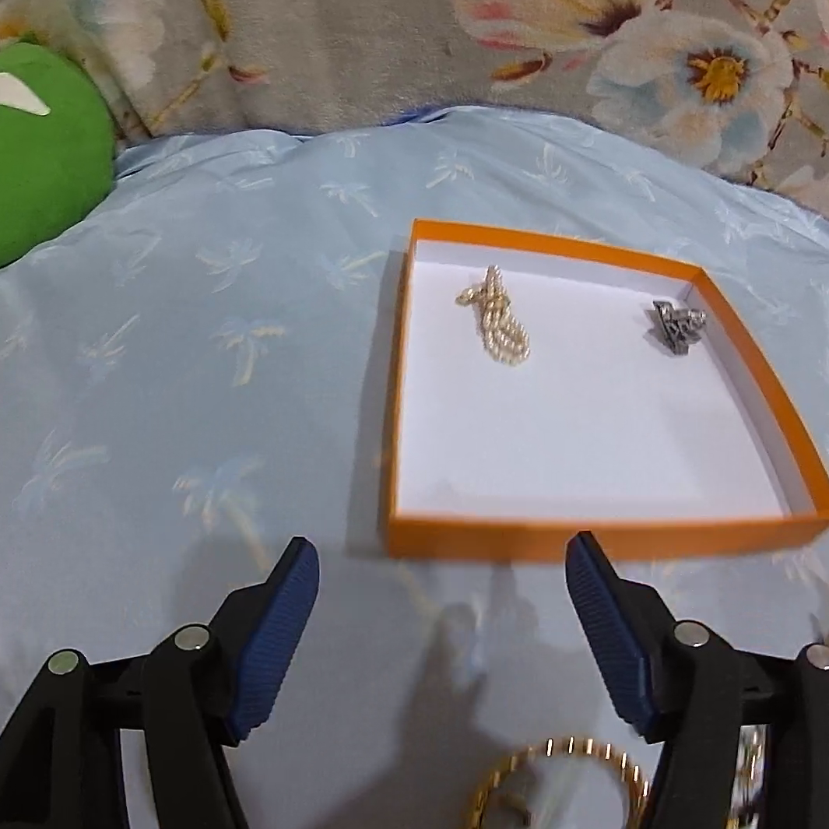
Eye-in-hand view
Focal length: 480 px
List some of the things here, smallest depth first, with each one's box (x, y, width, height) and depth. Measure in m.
1. pearl jewelry: [455, 265, 75, 101], 0.247 m
2. silver metal brooch: [654, 300, 53, 55], 0.259 m

